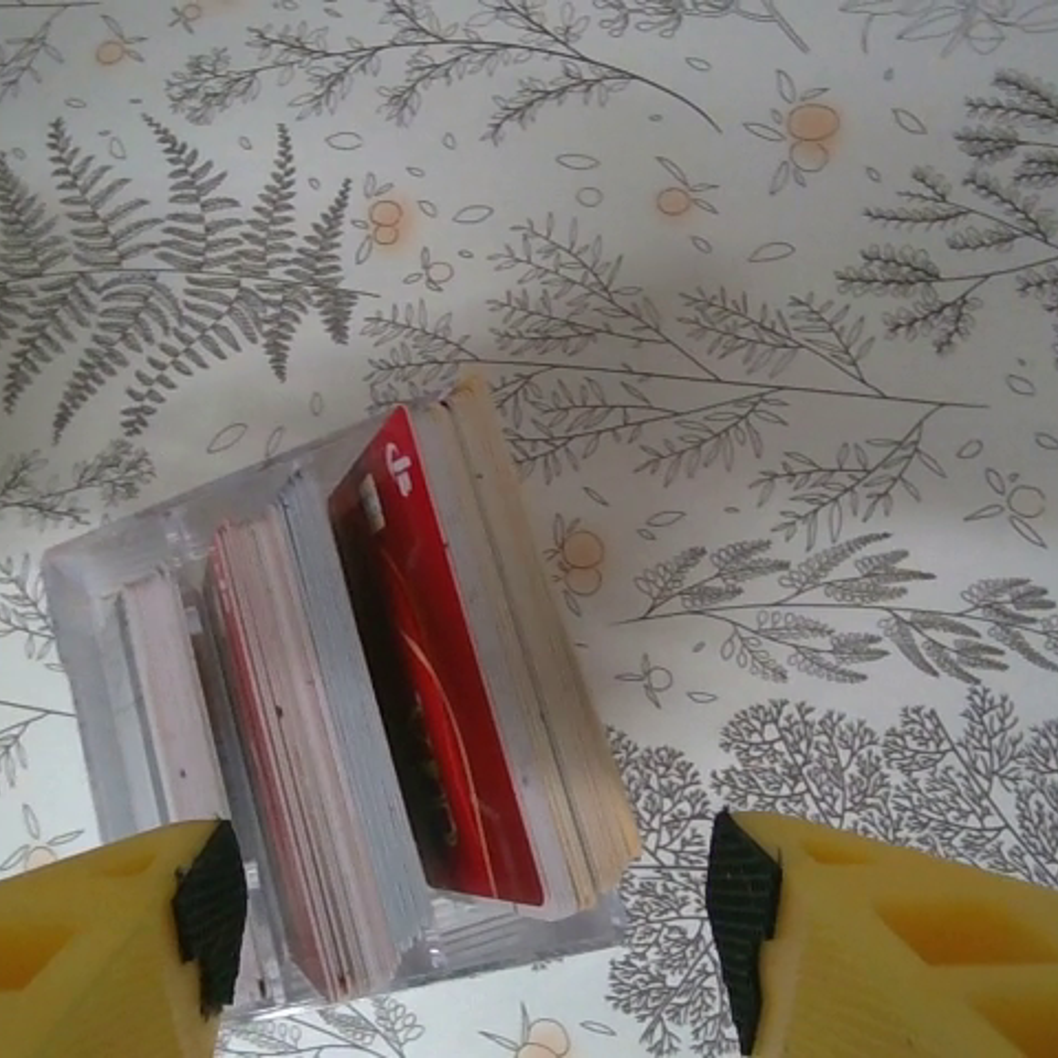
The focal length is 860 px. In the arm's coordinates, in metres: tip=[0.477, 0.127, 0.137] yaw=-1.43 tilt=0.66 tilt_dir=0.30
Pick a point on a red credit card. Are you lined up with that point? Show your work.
Red credit card: at (488, 854)
Going straight down, the gripper lands at: (510, 810)
Offset right in the picture: about -0.005 m
Offset up in the picture: about -0.008 m
Picture right, in the arm's axes = (cos(yaw), sin(yaw)) = (cos(-1.43), sin(-1.43)) = (0.140, -0.990)
Picture up, in the arm's axes = (-sin(yaw), cos(yaw)) = (0.990, 0.140)
Move = offset right * picture right + offset up * picture up = -0.005 * (0.140, -0.990) + (-0.008) * (0.990, 0.140) = (-0.009, 0.004) m
Goal = tip + move = (0.477, 0.127) + (-0.009, 0.004) = (0.468, 0.131) m
Distance to move = sqrt((-0.009)^2 + 0.004^2) = 0.010 m
Lined up (within 0.02 m)? 0.010 < 0.02, so yes
